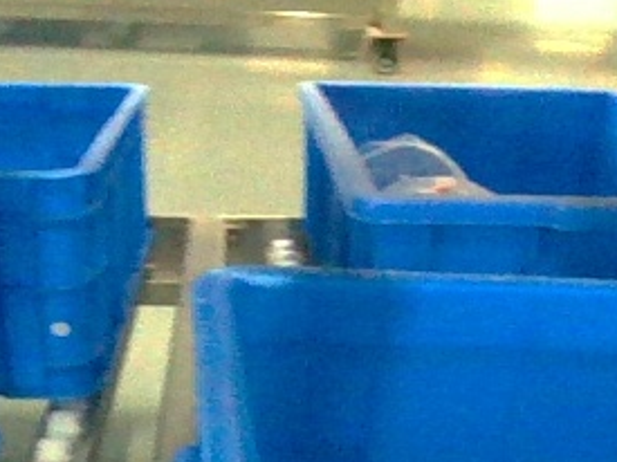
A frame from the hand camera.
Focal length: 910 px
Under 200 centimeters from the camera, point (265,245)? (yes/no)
yes
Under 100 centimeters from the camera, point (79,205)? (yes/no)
yes
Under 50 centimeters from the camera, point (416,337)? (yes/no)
yes
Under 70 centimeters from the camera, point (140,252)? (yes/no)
no
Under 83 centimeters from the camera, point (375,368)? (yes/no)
yes
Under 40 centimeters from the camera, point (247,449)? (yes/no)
yes
